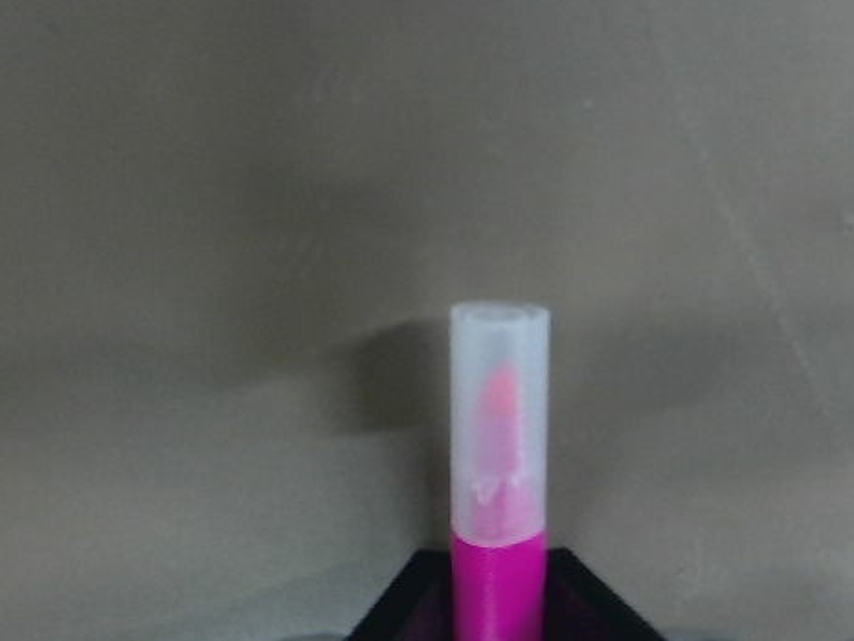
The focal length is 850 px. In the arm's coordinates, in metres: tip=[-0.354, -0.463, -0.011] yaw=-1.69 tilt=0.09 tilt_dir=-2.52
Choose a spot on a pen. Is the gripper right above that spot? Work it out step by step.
Pen: pixel (493, 548)
Going straight down, the gripper lands at: (489, 589)
Gap right in the image ≈ -0.002 m
Gap up in the image ≈ 0.019 m
Image right, in the arm's axes = (cos(yaw), sin(yaw)) = (cos(-1.69), sin(-1.69)) = (-0.119, -0.993)
Image up, in the arm's axes = (-sin(yaw), cos(yaw)) = (0.993, -0.119)
Move = gap right × image right + gap up × image up = -0.002 × (-0.119, -0.993) + 0.019 × (0.993, -0.119) = (0.019, 0.000) m
New position = tip + move = (-0.354, -0.463) + (0.019, 0.000) = (-0.335, -0.463) m
Distance to move = √(0.019² + 0.000²) = 0.019 m
Lined up (within 0.02 m)? 0.019 < 0.02, so yes
